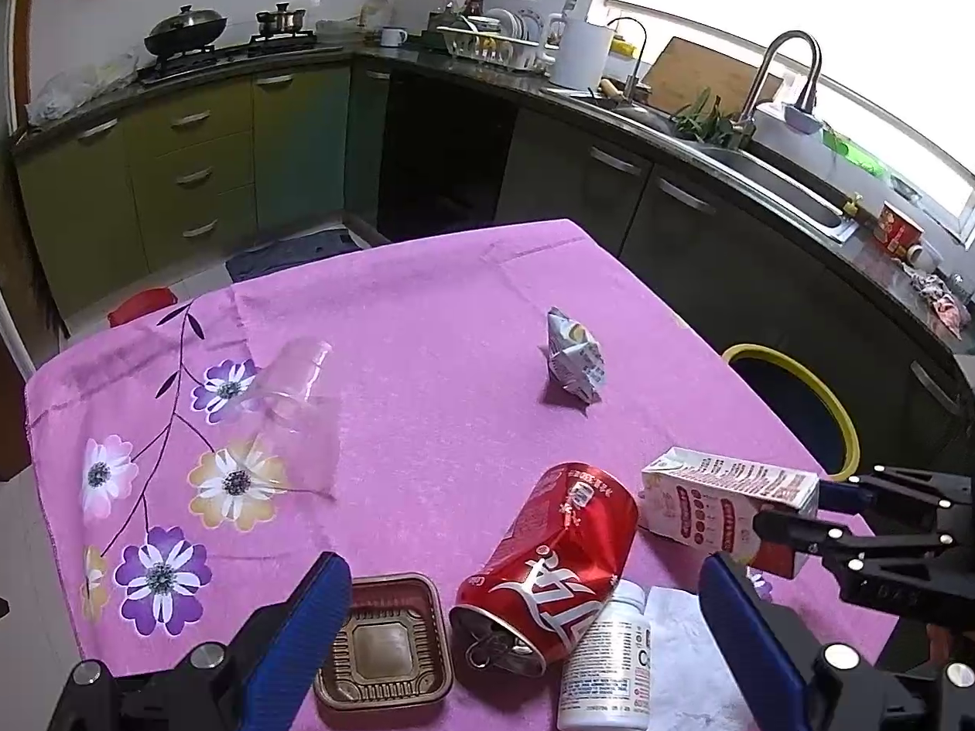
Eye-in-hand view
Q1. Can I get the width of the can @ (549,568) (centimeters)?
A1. Roughly 6.1 centimeters.

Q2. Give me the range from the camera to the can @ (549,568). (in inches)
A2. Roughly 8.3 inches from the viewpoint.

